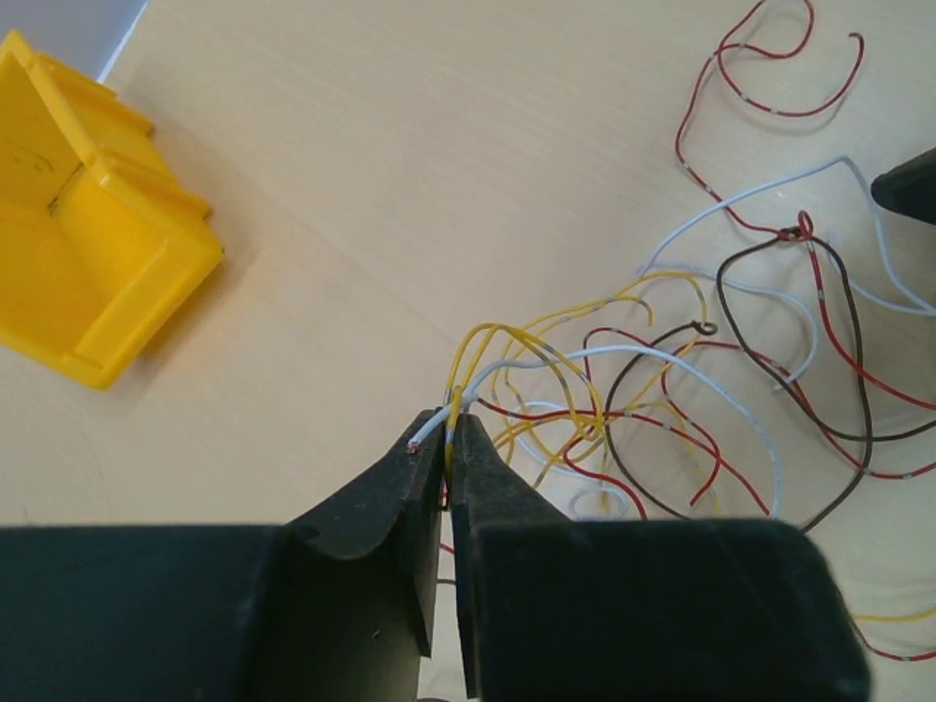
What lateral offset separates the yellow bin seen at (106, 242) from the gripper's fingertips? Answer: I'd say 25.1 centimeters left.
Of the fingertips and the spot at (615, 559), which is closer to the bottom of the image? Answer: The spot at (615, 559) is nearer the bottom of the image than the fingertips.
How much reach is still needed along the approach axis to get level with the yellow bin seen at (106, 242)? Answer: About 23.4 centimeters, forward only.
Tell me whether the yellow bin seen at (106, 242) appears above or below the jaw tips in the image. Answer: In the image, the yellow bin seen at (106, 242) is above the jaw tips.
